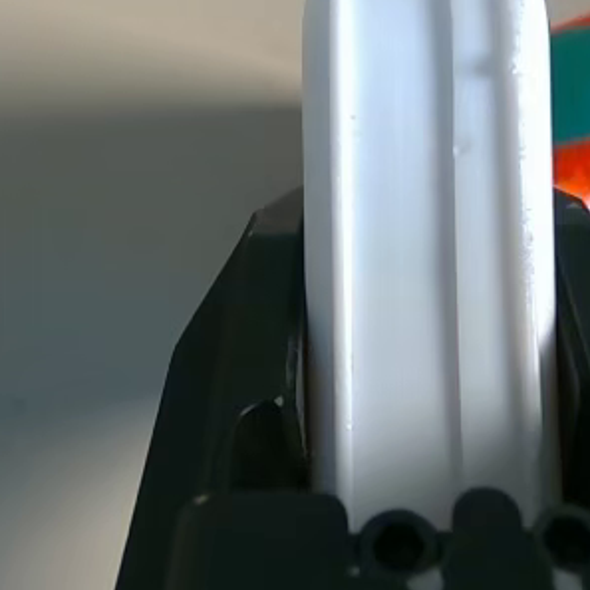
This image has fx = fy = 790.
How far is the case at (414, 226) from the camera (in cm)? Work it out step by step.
True size ≈ 2.7 cm
Edges: (306, 229), (550, 223)
Size in pixels = √((550 − 306)² + (229 − 223)²) = 244 px
Depth = focal length × true size / size in pixels = 790 × 2.7 / 244 = 8.7 cm
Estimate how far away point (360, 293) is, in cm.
8.5
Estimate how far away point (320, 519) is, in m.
0.06
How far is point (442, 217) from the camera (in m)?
0.09
